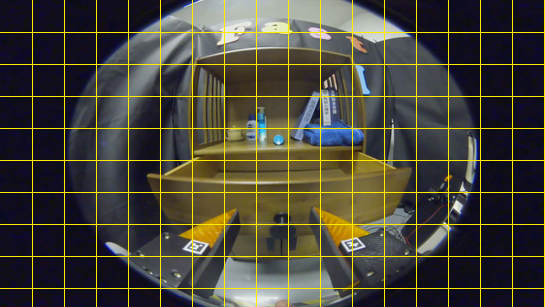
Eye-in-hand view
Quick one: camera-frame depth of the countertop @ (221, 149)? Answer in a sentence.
Measured from the camera, the countertop @ (221, 149) is 41.7 centimeters away.
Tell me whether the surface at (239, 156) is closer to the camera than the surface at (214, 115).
yep
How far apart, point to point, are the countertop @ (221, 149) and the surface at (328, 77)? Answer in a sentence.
The distance of the countertop @ (221, 149) from the surface at (328, 77) is about 61.8 centimeters.
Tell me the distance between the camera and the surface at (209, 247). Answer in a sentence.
Along the camera's viewing axis, the surface at (209, 247) is 6.7 centimeters out.
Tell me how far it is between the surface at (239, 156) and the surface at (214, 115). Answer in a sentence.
The distance of the surface at (239, 156) from the surface at (214, 115) is about 26.5 centimeters.
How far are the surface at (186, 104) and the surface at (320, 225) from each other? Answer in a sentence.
The segment joining the surface at (186, 104) and the surface at (320, 225) has a length of 88.5 centimeters.
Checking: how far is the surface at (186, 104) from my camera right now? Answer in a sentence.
The estimated depth of the surface at (186, 104) from the camera is 63.3 centimeters.
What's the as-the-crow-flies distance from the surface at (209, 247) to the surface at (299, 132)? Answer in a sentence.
A straight line from the surface at (209, 247) to the surface at (299, 132) would be 54.4 centimeters long.
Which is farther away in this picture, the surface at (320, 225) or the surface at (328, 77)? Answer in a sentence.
Of the two, the surface at (320, 225) and the surface at (328, 77), the farther is the surface at (328, 77).
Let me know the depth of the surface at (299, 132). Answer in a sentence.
The surface at (299, 132) is at a depth of 55.5 centimeters.
